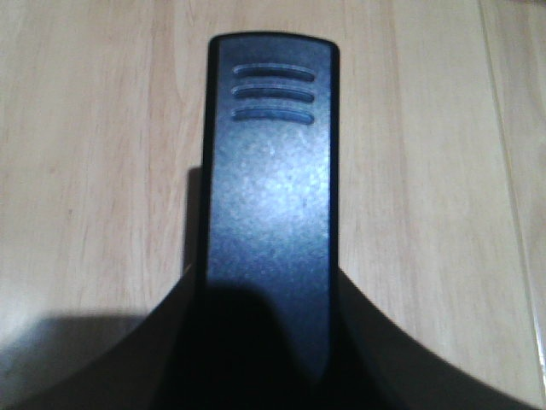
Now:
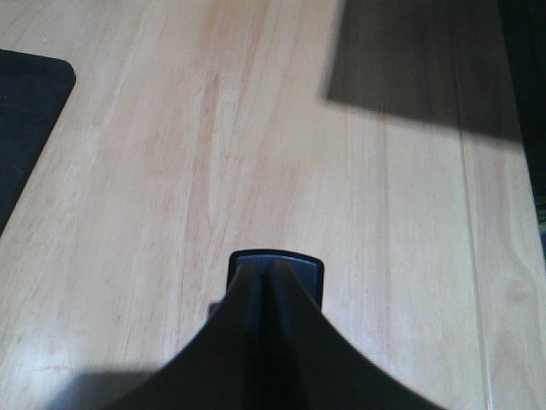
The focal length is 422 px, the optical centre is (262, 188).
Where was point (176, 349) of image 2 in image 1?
[148, 246]
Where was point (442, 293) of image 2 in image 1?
[466, 162]
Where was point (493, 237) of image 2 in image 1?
[521, 98]
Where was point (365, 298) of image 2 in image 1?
[377, 173]
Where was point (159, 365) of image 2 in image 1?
[127, 263]
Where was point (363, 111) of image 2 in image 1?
out of view
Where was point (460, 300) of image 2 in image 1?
[488, 168]
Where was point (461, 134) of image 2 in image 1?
out of view
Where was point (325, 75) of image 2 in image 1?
out of view
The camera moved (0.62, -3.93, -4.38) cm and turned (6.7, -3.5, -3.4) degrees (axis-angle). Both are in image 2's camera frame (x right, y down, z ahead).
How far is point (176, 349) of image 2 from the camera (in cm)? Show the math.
Same point in image 1: (148, 246)
Lens distortion: small
Corrected for the turn = (148, 246) rotated by (-6.7, 3.5, 3.4) degrees = (168, 290)
Disparity in y = 290 − 349 = -59 px
Pixels from centre = 290 − 188 = 102 px
Depth = (focal length × move down − pixels from centre × move ahead) / disparity = (422 × (-3.93) − 102 × (-4.38)) / (-59) = (-1658.46 − (-446.76)) / (-59) = -1211.7 / (-59) = 20.5 cm
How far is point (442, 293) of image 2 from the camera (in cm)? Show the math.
Same point in image 1: (466, 162)
Lens distortion: small
Corrected for the turn = (466, 162) rotated by (-6.7, 3.5, 3.4) degrees = (499, 225)
Disparity in y = 225 − 293 = -68 px
Pixels from centre = 225 − 188 = 37 px
Depth = (focal length × move down − pixels from centre × move ahead) / disparity = (422 × (-3.93) − 37 × (-4.38)) / (-68) = (-1658.46 − (-162.06)) / (-68) = -1496.4 / (-68) = 22.0 cm
